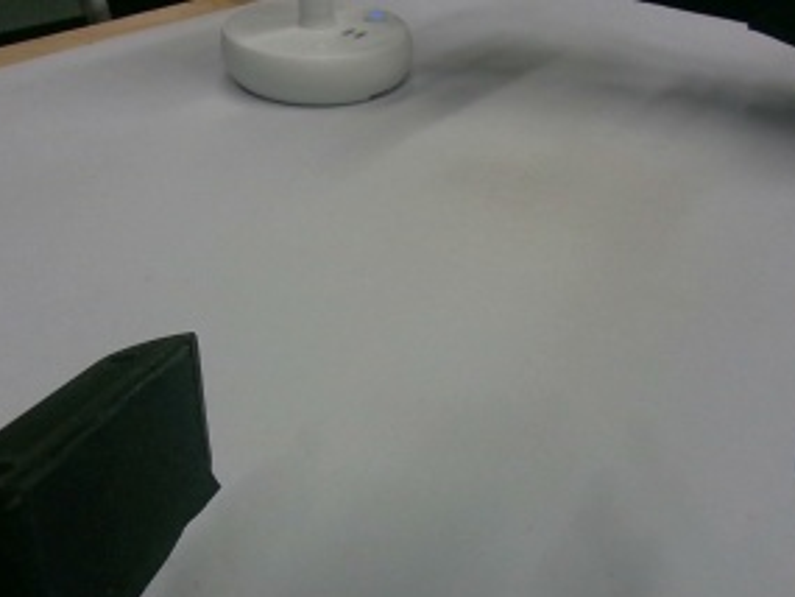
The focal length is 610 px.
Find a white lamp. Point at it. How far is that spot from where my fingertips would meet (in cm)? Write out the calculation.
Where the fingertips would meet: pixel (498, 375), depth ≈ 11.4 cm
White lamp: pixel (313, 51), depth ≈ 34.6 cm
Forward = object depth - fingertip depth = 34.6 - 11.4 = 23.2 cm
Right of the fingertips ≈ -8.6 cm
Down from the fingertips ≈ -17.0 cm
Straight-line distance = √(forward² + right² + down²) = √(23.2² + (-8.6)² + (-17.0)²) = 30.0 cm
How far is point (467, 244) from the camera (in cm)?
26.5
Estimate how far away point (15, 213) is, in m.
0.26
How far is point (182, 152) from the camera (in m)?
0.31
